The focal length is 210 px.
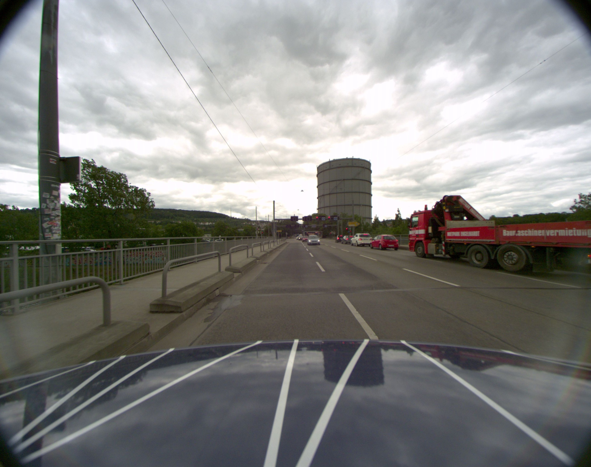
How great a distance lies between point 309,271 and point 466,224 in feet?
28.2

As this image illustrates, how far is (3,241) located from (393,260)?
88943mm

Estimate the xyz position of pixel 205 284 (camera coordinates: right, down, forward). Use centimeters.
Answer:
(-254, 136, 576)

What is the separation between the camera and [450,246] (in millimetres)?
10760

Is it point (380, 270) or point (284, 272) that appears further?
point (284, 272)

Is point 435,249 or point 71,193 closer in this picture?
point 435,249

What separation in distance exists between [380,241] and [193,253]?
16.6 m

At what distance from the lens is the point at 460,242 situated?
986 cm

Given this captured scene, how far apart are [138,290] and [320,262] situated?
8257 millimetres

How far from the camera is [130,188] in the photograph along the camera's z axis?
165 feet

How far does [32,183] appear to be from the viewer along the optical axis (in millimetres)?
4500

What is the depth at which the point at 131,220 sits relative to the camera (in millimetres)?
50130

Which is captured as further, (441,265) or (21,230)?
(21,230)

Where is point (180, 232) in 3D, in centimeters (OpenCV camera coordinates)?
(-2681, -81, 4770)

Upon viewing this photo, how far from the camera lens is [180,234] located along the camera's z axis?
48.2 metres

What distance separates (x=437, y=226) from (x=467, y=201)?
1892mm

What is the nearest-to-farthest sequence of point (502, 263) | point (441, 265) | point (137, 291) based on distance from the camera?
1. point (137, 291)
2. point (502, 263)
3. point (441, 265)

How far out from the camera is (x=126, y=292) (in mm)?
5690

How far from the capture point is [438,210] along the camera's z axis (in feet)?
38.2

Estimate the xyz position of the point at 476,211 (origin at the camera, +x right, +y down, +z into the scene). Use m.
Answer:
(9.59, -1.32, 11.06)

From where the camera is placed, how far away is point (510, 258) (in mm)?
7566

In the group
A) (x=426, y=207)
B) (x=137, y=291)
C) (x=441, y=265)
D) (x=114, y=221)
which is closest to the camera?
(x=137, y=291)

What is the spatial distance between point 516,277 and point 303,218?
146 feet
